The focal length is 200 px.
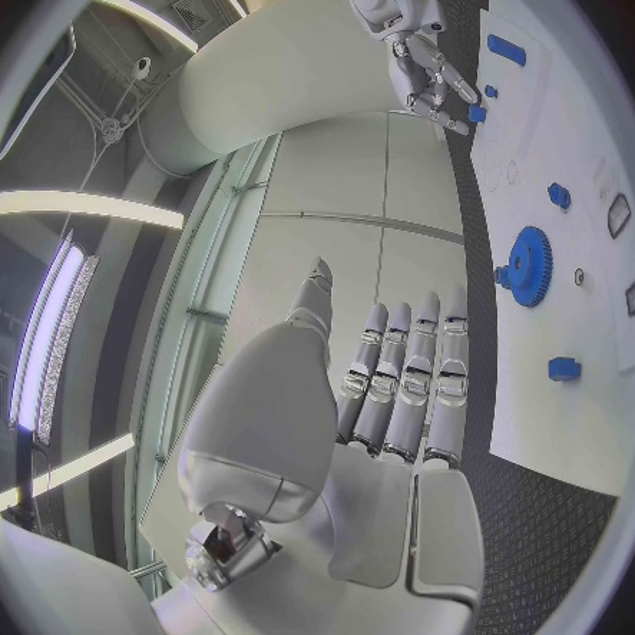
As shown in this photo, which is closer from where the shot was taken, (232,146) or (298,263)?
(298,263)

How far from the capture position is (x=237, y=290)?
1311 millimetres

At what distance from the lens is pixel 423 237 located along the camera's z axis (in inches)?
40.37

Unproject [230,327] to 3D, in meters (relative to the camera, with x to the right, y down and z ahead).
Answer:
(-0.604, 0.052, 1.268)

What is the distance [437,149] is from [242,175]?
2.03 meters

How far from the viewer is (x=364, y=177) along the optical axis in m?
1.24

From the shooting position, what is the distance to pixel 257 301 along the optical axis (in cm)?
125.0

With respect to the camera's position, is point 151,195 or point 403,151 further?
point 151,195

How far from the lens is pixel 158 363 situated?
4.635ft

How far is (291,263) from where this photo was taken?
4.076 feet

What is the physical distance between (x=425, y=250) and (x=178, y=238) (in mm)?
1981

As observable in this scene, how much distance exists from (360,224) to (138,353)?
2005 mm

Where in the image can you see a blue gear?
(525,264)

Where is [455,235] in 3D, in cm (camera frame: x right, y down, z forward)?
(81.8, -39.6, 96.7)

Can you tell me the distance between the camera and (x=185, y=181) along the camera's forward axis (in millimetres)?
1855

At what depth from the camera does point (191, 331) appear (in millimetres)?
1628

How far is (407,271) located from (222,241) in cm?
171.9

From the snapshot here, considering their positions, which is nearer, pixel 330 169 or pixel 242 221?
pixel 330 169
